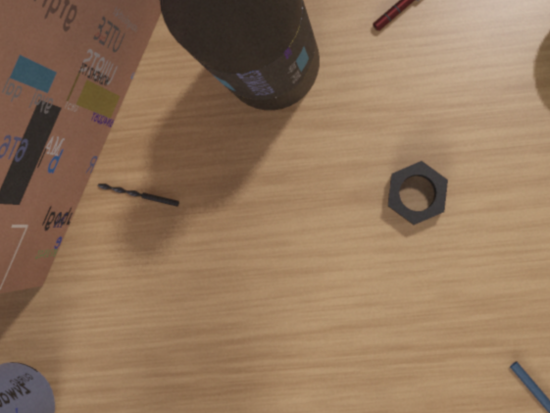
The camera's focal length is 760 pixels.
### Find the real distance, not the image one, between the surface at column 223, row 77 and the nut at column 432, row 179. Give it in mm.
around 141mm

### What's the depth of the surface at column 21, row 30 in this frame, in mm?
around 328mm

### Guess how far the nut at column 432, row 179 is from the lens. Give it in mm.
around 430mm

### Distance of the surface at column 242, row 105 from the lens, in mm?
around 462mm

